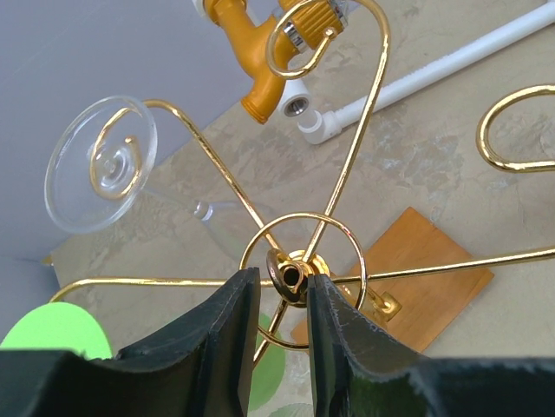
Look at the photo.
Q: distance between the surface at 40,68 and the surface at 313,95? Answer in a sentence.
The 3D distance between the surface at 40,68 and the surface at 313,95 comes to 34.2 cm.

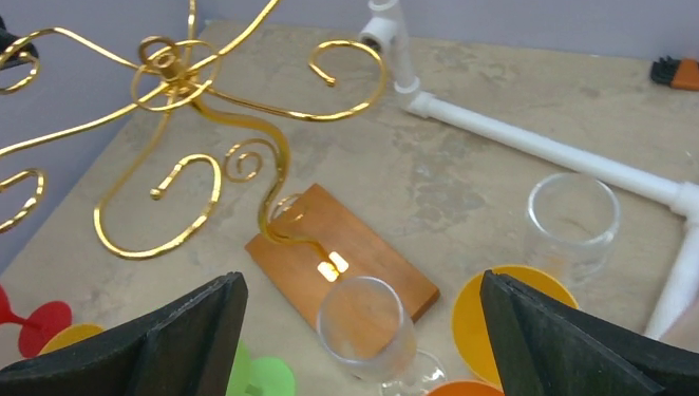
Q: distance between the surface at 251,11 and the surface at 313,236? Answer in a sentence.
The 3D distance between the surface at 251,11 and the surface at 313,236 comes to 50.1 cm.

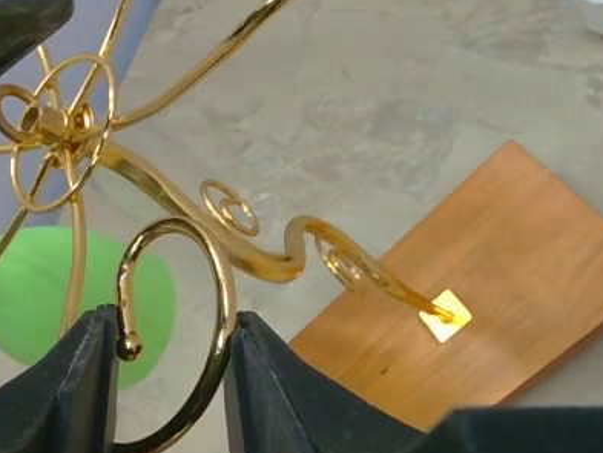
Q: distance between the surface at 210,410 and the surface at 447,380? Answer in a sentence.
The 3D distance between the surface at 210,410 and the surface at 447,380 comes to 19.0 cm.

